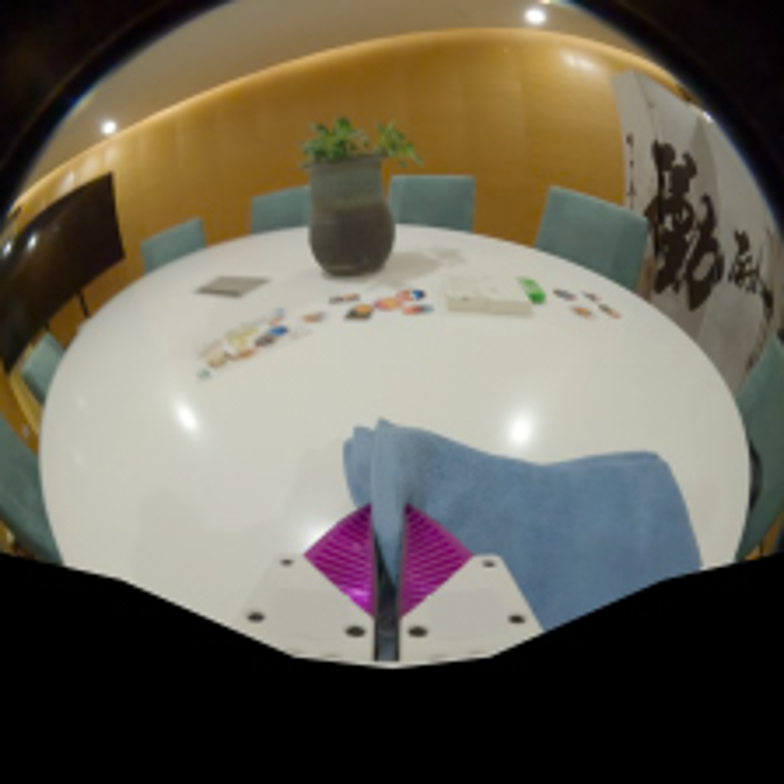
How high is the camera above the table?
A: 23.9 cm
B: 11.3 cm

A

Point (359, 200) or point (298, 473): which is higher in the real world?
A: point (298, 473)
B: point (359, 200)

B

